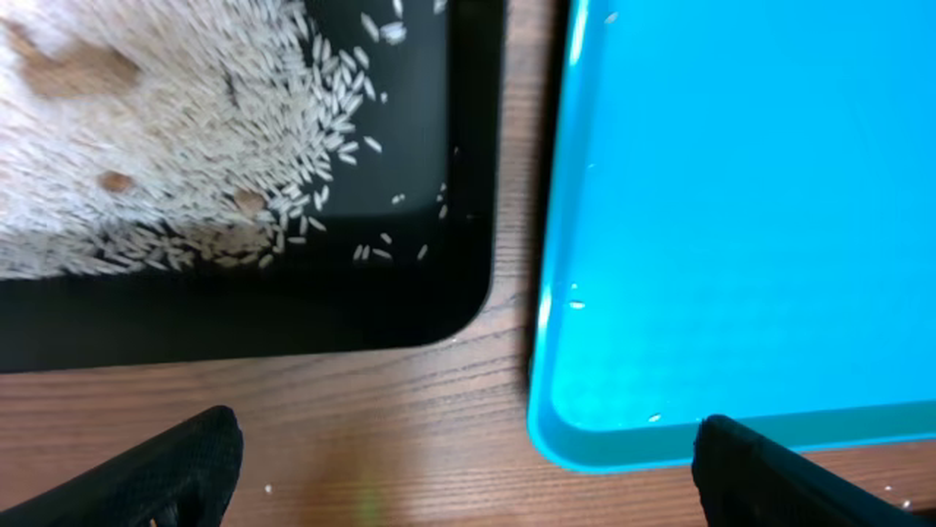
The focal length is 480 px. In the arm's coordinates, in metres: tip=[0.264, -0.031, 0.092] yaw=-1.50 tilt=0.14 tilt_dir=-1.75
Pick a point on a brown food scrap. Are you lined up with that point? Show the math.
Brown food scrap: at (114, 182)
Spot straight below the gripper: (433, 236)
Error right in the image ≈ -0.102 m
Error up in the image ≈ 0.026 m
Image right, in the arm's axes = (cos(yaw), sin(yaw)) = (cos(-1.50), sin(-1.50)) = (0.071, -0.997)
Image up, in the arm's axes = (-sin(yaw), cos(yaw)) = (0.997, 0.071)
Move = error right · image right + error up · image up = -0.102 · (0.071, -0.997) + 0.026 · (0.997, 0.071) = (0.019, 0.104) m
Goal = tip + move = (0.264, -0.031) + (0.019, 0.104) = (0.283, 0.073) m
Distance to move = √(0.019² + 0.104²) = 0.106 m
Lined up (within 0.02 m)? 0.106 ≥ 0.02, so no
